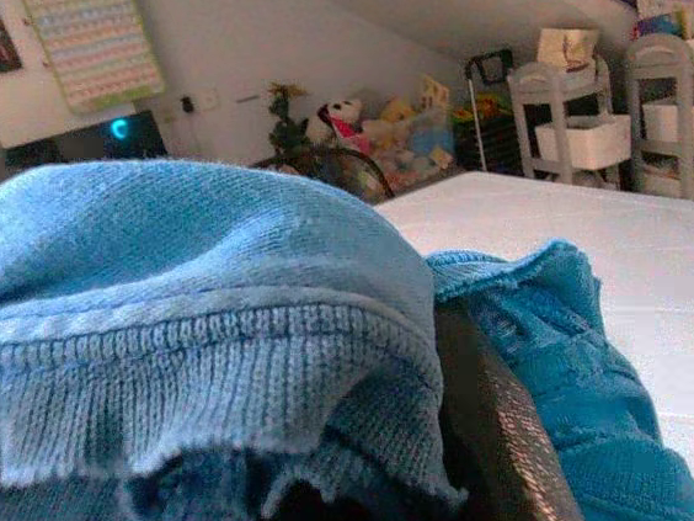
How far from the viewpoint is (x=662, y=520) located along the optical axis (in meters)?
0.080

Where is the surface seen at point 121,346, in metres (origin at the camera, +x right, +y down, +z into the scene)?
(-0.026, 0.010, 0.057)

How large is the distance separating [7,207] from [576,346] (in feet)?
0.321

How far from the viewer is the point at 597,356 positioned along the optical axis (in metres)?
0.097

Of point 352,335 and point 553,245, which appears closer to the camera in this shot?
point 352,335

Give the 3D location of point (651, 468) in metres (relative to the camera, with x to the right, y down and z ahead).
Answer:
(0.051, 0.035, 0.085)

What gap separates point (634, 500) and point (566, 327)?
0.103ft

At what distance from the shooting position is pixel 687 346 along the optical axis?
0.314m

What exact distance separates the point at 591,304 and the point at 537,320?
13mm

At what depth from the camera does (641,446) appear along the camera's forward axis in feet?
0.282

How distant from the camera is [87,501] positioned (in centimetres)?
6.0

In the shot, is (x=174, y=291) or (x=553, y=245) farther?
(x=553, y=245)

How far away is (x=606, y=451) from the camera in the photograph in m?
0.086

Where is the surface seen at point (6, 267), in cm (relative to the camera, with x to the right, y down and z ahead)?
(-4.4, 0.1, 6.4)

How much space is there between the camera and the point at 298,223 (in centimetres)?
6.9

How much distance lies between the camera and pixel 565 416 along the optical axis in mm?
92

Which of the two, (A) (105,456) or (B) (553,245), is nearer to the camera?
(A) (105,456)

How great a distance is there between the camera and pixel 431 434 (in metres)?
0.059

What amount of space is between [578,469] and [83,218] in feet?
0.289

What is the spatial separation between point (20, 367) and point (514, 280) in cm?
8.1
